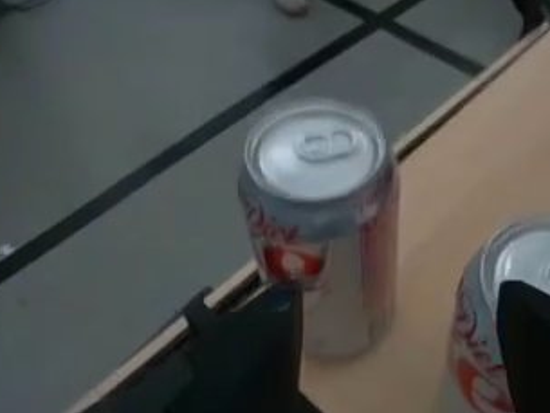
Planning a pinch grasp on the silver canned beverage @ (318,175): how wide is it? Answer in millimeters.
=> 59 mm
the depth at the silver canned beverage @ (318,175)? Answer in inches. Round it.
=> 8 in
